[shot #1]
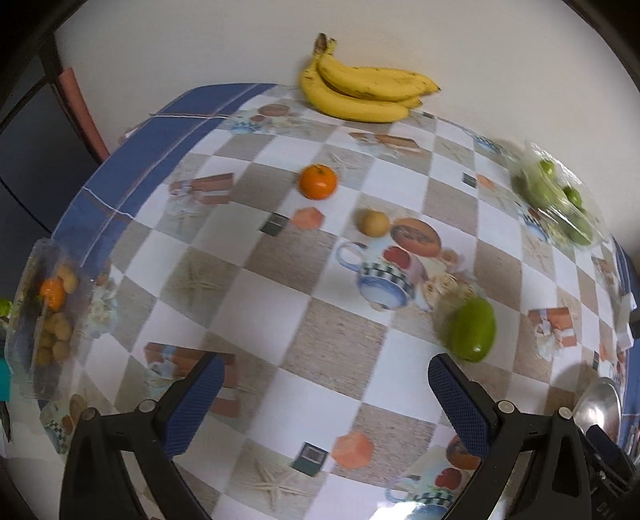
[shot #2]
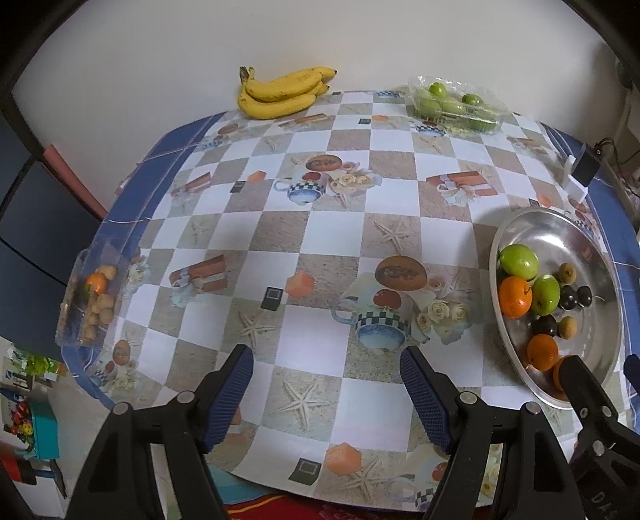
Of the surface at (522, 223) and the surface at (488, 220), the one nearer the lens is the surface at (522, 223).
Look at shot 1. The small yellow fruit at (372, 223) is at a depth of 20.6 cm.
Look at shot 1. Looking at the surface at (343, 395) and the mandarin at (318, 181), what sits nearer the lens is the surface at (343, 395).
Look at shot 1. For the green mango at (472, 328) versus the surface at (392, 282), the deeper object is the surface at (392, 282).
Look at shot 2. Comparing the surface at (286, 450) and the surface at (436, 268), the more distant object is the surface at (436, 268).
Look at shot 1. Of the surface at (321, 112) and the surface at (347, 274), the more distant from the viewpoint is the surface at (321, 112).
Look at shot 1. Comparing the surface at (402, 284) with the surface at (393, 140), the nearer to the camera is the surface at (402, 284).
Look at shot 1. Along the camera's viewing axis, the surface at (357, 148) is 27.2 cm out.
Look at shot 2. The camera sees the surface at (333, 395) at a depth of 20.4 cm.
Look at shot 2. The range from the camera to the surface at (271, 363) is 22.6 cm.
